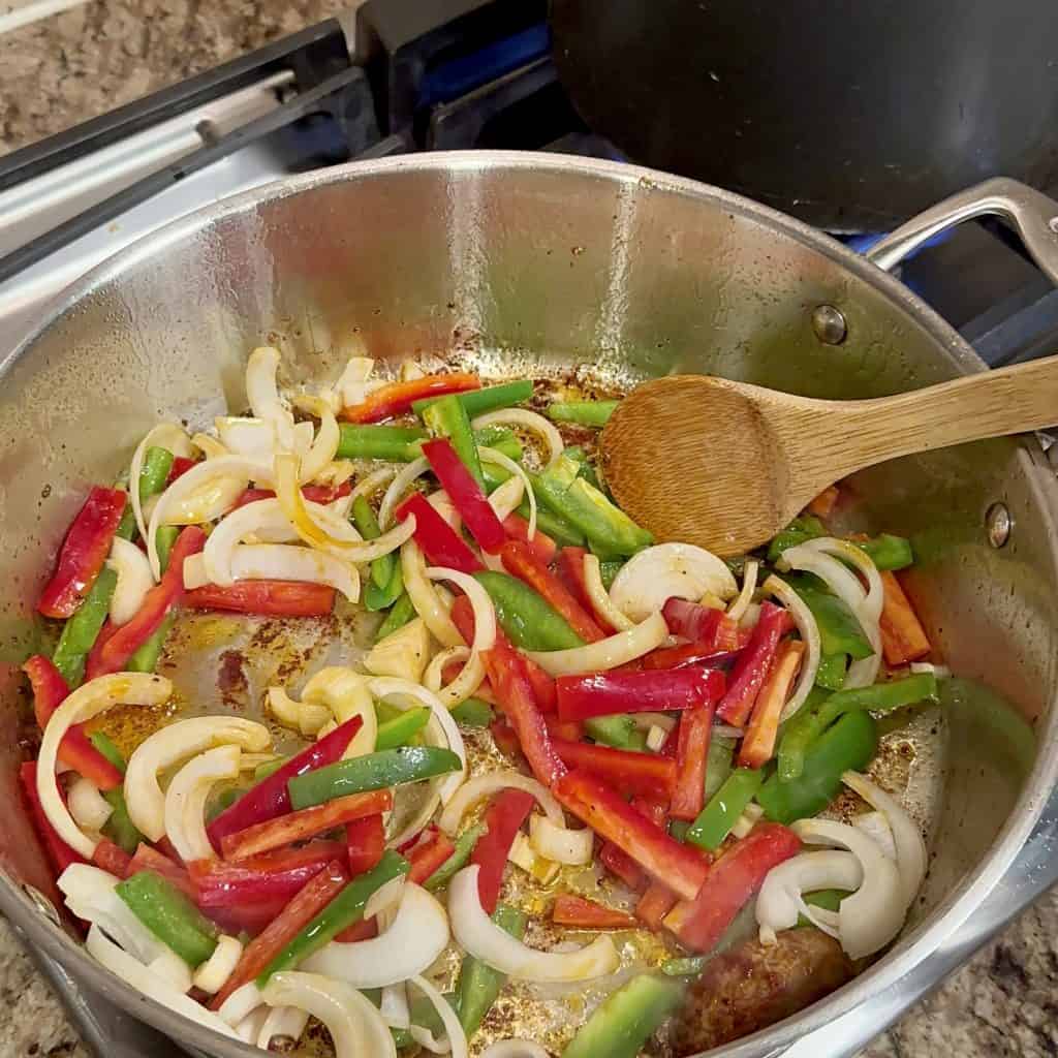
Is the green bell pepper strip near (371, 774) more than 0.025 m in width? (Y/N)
N.
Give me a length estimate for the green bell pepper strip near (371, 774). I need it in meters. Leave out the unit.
0.051
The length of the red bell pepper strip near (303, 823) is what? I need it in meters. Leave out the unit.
0.053
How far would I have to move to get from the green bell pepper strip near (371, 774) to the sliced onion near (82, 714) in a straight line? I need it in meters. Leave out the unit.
0.095
